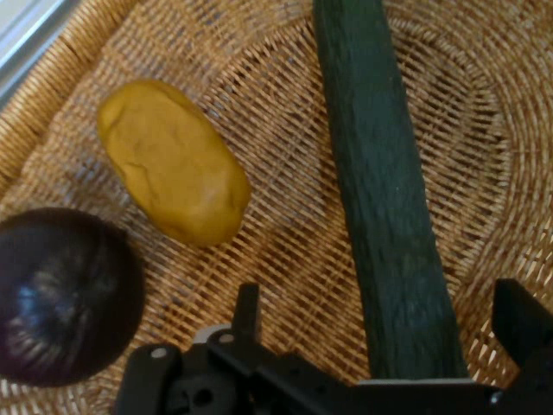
The z-distance from the camera to the long dark green cucumber is 21.8 centimeters.
From the viewpoint of this photo, the dark purple round vegetable is 22.0 centimeters away.
Taking depth into account, the dark purple round vegetable located at (60, 293) and the long dark green cucumber located at (385, 217) are 13.9 centimeters apart.
A gripper closing on the yellow-brown potato needs an opening of about 5.0 centimeters.
Tip to tip, the yellow-brown potato measures about 9.0 centimeters.
